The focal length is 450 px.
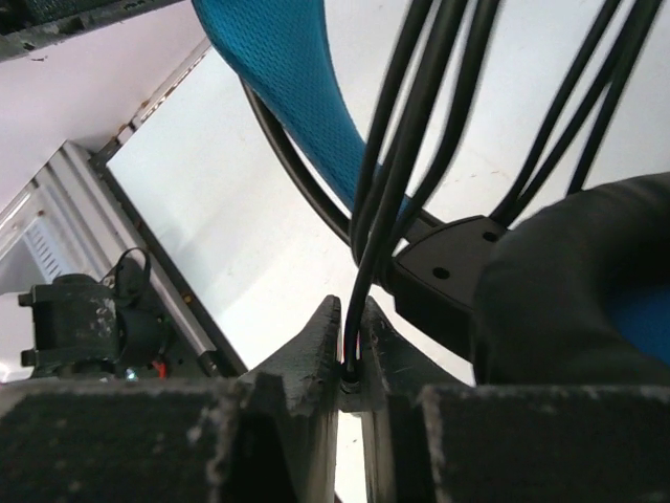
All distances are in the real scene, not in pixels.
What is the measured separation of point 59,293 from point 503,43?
0.464 m

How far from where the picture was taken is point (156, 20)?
22.61 inches

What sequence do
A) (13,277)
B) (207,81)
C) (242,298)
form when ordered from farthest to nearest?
(13,277), (207,81), (242,298)

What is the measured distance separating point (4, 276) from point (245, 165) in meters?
0.380

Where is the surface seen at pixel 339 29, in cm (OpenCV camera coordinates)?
(0.5, -24.7, 50.1)

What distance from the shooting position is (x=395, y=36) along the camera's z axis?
0.477 meters

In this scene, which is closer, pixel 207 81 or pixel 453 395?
pixel 453 395

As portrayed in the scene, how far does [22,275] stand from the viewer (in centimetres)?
59.8

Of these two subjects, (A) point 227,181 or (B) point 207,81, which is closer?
(A) point 227,181

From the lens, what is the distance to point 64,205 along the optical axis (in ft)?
1.955

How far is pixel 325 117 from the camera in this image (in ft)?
0.438

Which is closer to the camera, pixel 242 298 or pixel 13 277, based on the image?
pixel 242 298

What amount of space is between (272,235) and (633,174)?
1.114 feet

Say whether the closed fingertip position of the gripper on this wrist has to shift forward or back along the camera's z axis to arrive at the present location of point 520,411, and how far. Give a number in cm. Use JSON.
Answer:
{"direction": "back", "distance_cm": 11.7}

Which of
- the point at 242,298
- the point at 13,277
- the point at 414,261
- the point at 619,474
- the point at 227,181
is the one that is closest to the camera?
the point at 619,474

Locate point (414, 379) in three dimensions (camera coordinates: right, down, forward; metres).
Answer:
(0.014, 0.023, 0.080)

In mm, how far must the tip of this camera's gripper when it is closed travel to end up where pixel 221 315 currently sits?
359

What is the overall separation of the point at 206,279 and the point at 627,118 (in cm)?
43.6

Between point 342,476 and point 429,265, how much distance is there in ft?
1.096

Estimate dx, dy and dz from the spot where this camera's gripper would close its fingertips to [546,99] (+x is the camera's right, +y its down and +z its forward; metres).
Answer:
(0.191, -0.158, 0.257)

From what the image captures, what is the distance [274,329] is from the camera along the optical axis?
45.8 cm

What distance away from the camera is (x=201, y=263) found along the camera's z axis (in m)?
0.504

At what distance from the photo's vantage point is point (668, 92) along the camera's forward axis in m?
0.371

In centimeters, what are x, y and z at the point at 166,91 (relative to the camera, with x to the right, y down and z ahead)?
(-22.0, -20.9, 59.5)

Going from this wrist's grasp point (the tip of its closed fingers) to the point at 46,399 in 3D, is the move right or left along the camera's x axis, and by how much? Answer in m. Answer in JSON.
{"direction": "left", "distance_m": 0.026}

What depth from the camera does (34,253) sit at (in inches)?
23.55

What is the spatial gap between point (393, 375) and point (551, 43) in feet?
1.448
